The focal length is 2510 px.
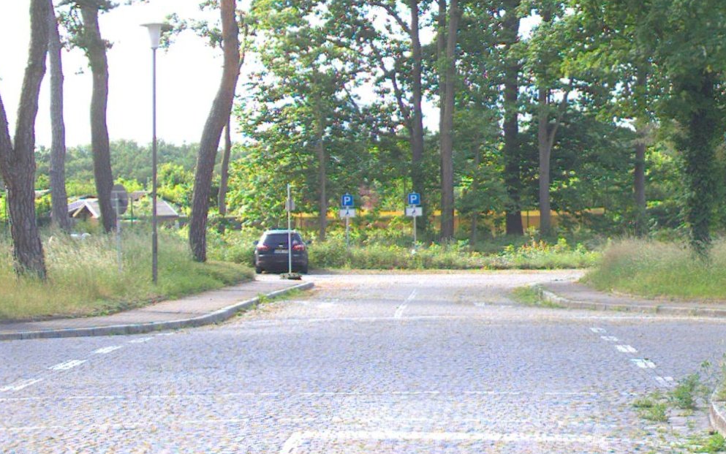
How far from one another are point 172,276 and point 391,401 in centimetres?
3014

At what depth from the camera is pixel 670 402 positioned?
20965 millimetres

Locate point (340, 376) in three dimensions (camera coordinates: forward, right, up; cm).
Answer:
(2448, -22, -145)

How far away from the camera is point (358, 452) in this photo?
1651 cm

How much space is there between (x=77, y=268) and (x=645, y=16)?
12711 mm

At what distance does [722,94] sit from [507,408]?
31732mm

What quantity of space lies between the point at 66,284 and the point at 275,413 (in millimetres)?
24348

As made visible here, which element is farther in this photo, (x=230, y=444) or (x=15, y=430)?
(x=15, y=430)

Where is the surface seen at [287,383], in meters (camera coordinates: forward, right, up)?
(23.49, -0.71, -1.46)

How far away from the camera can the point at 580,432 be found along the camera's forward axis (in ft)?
60.3

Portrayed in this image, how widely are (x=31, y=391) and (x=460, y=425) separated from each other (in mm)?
5934

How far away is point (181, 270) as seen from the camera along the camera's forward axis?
5084cm

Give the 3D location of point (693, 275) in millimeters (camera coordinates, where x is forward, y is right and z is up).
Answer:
(49623, 6573, -969)

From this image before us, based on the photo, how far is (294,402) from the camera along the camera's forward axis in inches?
821

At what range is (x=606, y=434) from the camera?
18138mm

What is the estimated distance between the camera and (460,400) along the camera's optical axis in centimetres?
2136

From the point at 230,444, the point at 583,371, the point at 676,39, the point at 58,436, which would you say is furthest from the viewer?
the point at 676,39

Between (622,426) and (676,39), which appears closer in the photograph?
(622,426)

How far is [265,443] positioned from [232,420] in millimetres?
2076

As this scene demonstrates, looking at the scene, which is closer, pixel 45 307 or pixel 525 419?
pixel 525 419

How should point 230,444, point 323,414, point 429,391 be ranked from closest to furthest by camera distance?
point 230,444
point 323,414
point 429,391

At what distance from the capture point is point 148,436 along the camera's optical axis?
1808cm

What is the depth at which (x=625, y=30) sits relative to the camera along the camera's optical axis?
51785 mm
